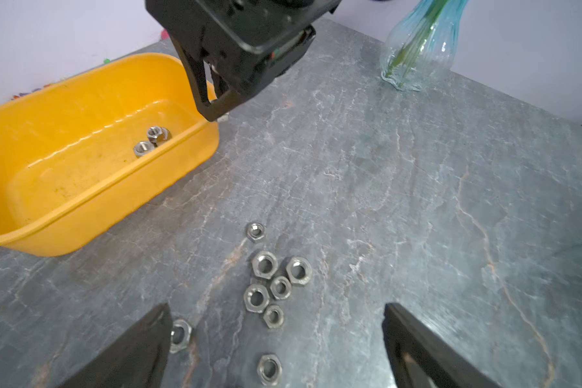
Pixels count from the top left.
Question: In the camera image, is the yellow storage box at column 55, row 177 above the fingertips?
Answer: Yes.

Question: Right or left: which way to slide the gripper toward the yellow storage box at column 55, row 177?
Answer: Left.

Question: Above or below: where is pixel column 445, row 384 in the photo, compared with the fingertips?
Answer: Below.

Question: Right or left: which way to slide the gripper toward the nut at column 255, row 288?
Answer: Left.

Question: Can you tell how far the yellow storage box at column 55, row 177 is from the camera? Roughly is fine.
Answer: 259 millimetres.

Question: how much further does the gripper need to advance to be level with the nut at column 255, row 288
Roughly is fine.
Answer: 78 millimetres.

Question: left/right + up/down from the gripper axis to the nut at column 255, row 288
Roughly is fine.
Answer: 17 millimetres left / 77 millimetres down.

